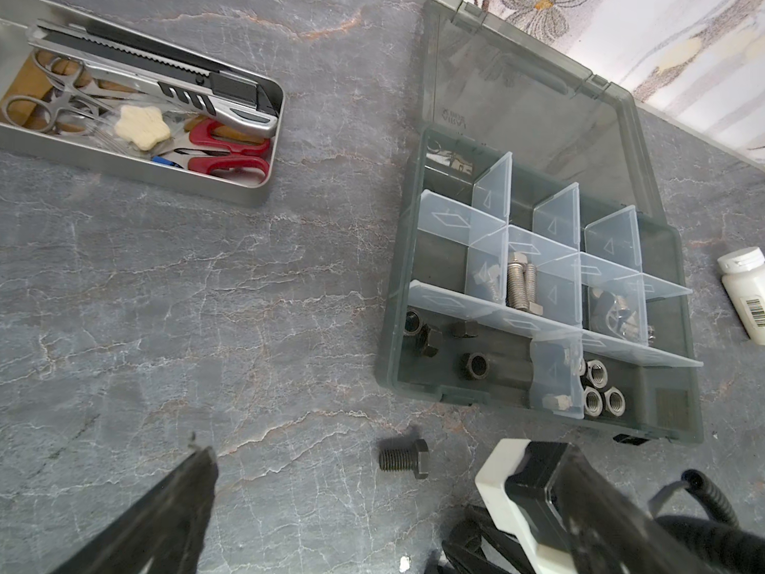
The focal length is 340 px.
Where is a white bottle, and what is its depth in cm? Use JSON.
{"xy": [761, 299], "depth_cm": 40.3}
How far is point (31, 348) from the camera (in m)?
0.193
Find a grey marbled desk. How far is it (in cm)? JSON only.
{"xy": [149, 316], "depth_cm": 21.6}
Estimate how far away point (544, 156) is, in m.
0.374
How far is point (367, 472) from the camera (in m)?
0.239
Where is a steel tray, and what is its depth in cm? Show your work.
Position in the image: (71, 156)
Edge pixels: (62, 163), (108, 21)
Apparent size = √((108 − 62)² + (163 − 21)²) = 149 px
True size ≈ 9.2 cm
Distance = focal length × true size ÷ apparent size = 340 × 9.2 ÷ 149 = 21.0 cm
